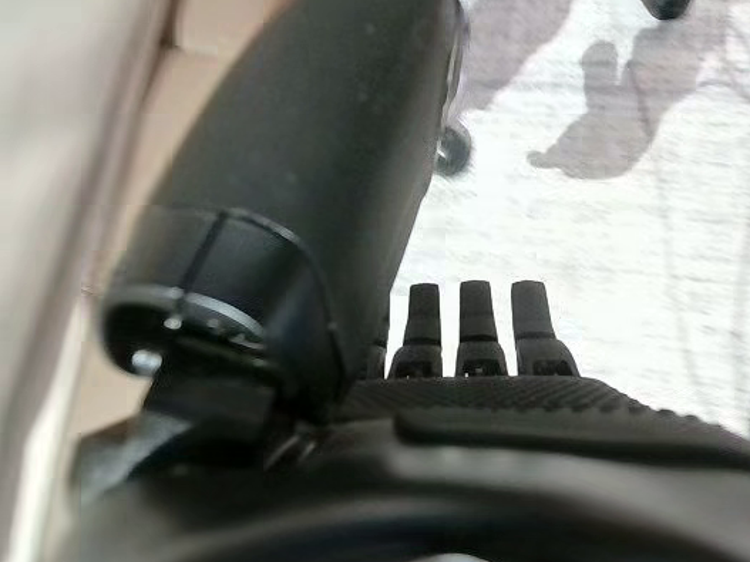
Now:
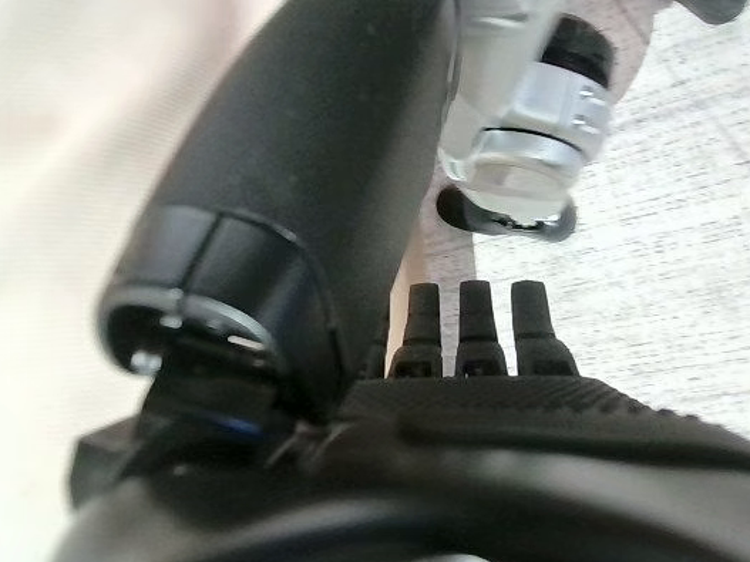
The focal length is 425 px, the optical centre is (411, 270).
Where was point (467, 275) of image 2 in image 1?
hidden
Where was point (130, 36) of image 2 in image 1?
out of view
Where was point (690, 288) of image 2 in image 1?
[550, 244]
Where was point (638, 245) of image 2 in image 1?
[520, 191]
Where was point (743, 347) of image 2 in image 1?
[575, 311]
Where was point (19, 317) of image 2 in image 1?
out of view
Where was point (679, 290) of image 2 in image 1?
[540, 244]
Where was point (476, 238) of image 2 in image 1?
hidden
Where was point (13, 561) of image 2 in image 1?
out of view
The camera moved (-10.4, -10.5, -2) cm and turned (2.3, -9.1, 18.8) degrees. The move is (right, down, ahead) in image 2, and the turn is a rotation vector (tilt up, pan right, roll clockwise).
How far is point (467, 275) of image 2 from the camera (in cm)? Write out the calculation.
Match in image 1: hidden, so can't triangulate
Depth by eye ~ 62.4 cm
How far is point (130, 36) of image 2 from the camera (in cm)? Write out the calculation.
Match in image 1: out of view, so can't triangulate
Depth by eye ~ 33.6 cm
